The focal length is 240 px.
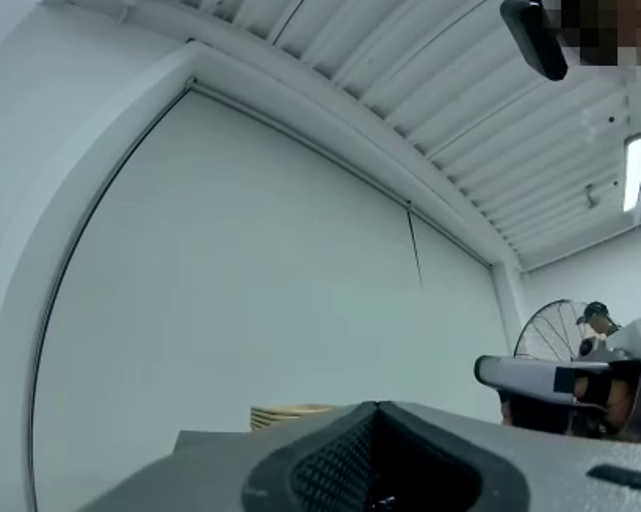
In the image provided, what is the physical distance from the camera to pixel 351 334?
1.09m

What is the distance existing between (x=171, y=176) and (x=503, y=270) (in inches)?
136.98

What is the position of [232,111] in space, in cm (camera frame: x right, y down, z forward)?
(-54.2, -85.7, 133.2)

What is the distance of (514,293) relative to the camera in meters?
2.40

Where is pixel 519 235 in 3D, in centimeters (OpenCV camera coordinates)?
(273.9, -37.4, 260.2)

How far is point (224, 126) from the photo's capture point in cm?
125.1

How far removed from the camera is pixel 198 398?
667 mm

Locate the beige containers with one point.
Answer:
(290, 412)

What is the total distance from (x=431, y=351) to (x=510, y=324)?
182.3 cm

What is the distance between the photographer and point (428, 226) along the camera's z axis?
206.3cm

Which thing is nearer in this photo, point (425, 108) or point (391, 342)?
point (391, 342)

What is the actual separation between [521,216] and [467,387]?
2.29 metres

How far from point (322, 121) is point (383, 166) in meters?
0.56

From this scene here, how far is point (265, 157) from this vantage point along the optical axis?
1311 mm

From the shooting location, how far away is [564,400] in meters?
0.09

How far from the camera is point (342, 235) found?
4.467 feet

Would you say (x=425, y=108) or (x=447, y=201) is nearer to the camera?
(x=425, y=108)

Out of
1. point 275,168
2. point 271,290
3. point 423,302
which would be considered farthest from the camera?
point 423,302
